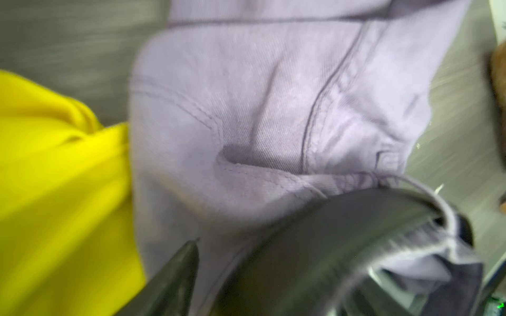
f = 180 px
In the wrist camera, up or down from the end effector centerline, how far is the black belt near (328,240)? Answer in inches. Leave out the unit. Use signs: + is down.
-1.0
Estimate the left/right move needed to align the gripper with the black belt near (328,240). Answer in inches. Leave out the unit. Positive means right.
1.1
